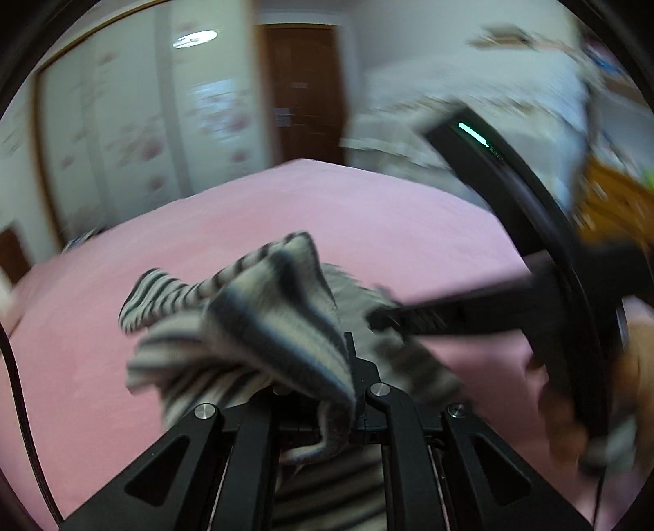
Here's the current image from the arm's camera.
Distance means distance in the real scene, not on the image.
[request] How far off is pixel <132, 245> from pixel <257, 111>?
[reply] Around 1.530 meters.
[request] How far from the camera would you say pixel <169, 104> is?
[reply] It's 1.350 meters away.
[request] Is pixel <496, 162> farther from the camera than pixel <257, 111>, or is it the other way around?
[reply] It's pixel <257, 111>.
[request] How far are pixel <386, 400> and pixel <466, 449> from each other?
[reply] approx 0.032 meters
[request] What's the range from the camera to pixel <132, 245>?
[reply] It's roughly 0.705 meters from the lens.
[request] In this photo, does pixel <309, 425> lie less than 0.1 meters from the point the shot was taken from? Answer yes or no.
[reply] Yes
